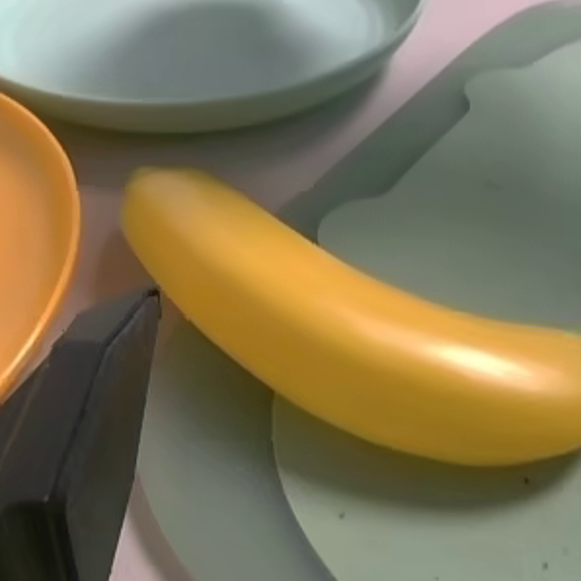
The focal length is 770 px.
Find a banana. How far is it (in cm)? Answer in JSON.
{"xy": [420, 377], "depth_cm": 16.8}
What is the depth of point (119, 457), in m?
0.097
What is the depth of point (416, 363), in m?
0.169
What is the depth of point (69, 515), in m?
0.076
